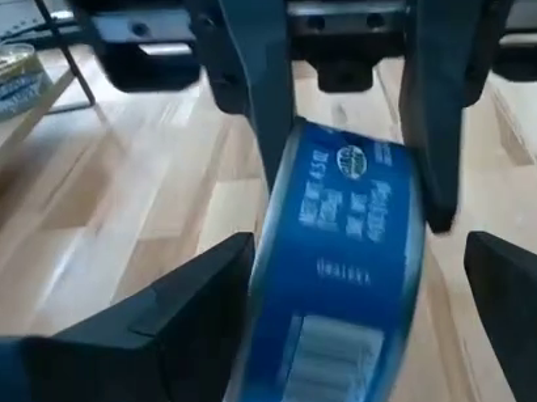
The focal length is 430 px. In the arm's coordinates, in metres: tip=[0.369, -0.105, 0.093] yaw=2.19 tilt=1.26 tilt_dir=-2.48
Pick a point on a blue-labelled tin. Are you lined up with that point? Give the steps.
Blue-labelled tin: pixel (341, 248)
Spot straight below the gripper: (366, 253)
Gap right in the image ≈ -0.004 m
Gap up in the image ≈ -0.016 m
Image right, in the arm's axes = (cos(yaw), sin(yaw)) = (cos(2.19), sin(2.19)) = (-0.580, 0.814)
Image up, in the arm's axes = (-sin(yaw), cos(yaw)) = (-0.814, -0.580)
Move = gap right · image right + gap up · image up = -0.004 · (-0.580, 0.814) + (-0.016) · (-0.814, -0.580) = (0.015, 0.006) m
Goal = tip + move = (0.369, -0.105) + (0.015, 0.006) = (0.384, -0.099) m
Length of the move = √(0.015² + 0.006²) = 0.016 m
Lined up (within 0.02 m)? 0.016 < 0.02, so yes
